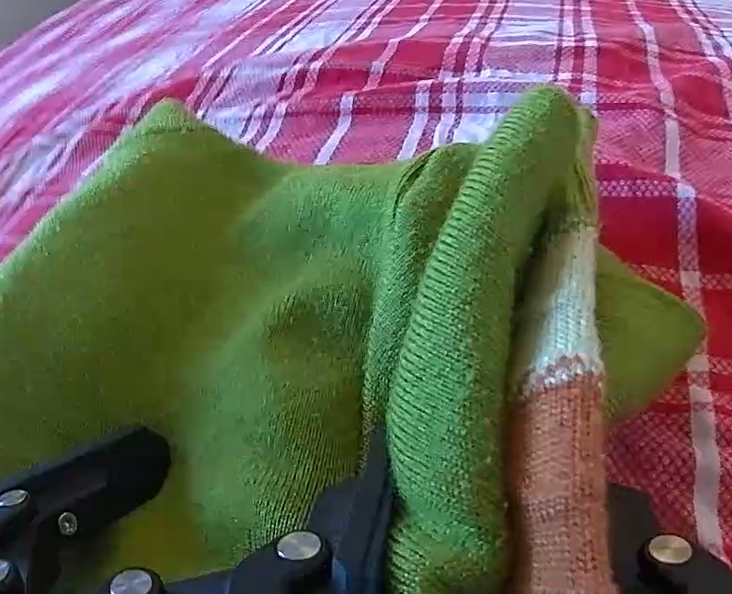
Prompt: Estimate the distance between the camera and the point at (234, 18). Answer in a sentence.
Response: From where the picture was taken, the point at (234, 18) is about 52.5cm away.

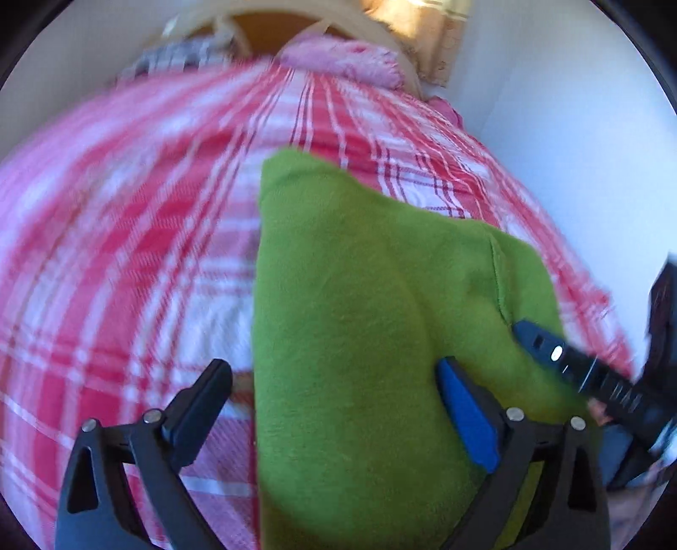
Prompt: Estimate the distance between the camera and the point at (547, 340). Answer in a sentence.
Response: From where the picture was taken, the point at (547, 340) is about 10.8cm away.

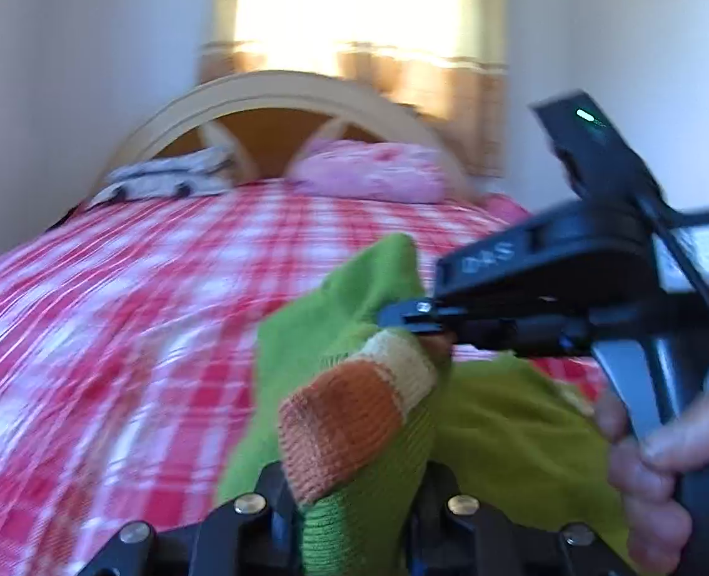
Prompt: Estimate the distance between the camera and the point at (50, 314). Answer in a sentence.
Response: From where the picture was taken, the point at (50, 314) is about 41.3cm away.

